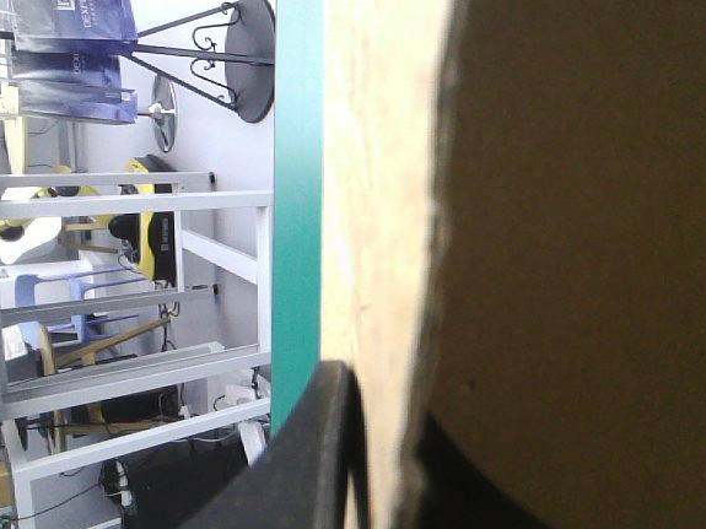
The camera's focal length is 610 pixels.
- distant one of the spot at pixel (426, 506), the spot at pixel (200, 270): The spot at pixel (200, 270).
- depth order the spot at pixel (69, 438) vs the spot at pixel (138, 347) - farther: The spot at pixel (138, 347).
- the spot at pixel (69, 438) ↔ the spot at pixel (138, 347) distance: 1.2 m.
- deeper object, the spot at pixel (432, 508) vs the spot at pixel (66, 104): The spot at pixel (66, 104).
